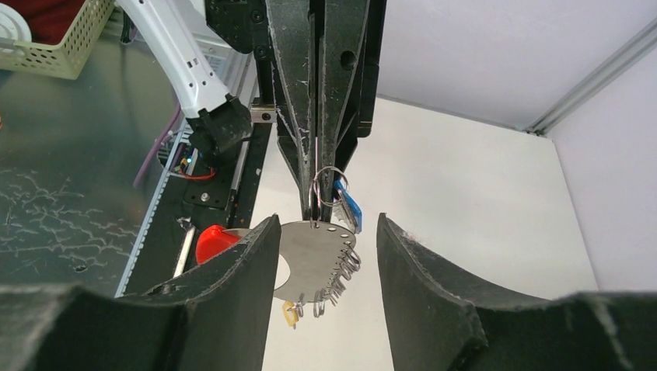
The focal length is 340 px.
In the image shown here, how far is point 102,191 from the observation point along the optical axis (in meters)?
0.543

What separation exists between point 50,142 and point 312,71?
611 mm

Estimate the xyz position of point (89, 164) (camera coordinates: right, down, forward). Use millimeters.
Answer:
(-401, -36, 559)

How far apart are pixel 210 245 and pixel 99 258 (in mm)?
438

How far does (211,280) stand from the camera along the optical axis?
0.079 meters

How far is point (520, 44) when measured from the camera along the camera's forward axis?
704 millimetres

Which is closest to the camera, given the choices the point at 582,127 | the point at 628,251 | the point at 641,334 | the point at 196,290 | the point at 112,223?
the point at 641,334

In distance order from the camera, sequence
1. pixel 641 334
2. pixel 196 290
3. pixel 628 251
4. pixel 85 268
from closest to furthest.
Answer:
pixel 641 334 → pixel 196 290 → pixel 85 268 → pixel 628 251

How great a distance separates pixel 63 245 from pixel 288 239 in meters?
0.499

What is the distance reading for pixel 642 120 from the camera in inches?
25.57

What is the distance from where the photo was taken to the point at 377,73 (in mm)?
196

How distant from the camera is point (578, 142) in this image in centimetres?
78.3

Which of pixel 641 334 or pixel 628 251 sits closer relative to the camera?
pixel 641 334

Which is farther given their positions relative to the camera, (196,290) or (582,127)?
(582,127)

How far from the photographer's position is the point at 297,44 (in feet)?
0.522

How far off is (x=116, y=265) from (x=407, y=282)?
0.534 m

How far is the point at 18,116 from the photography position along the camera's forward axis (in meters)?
0.572

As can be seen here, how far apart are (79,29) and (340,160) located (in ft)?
2.221

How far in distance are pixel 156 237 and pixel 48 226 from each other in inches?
6.03

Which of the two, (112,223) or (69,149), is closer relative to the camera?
(112,223)

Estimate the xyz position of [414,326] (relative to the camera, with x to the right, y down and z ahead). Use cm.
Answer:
(2.1, 3.5, 8.2)

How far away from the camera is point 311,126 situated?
0.525 feet

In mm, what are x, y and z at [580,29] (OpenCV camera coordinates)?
(508, -316, 664)
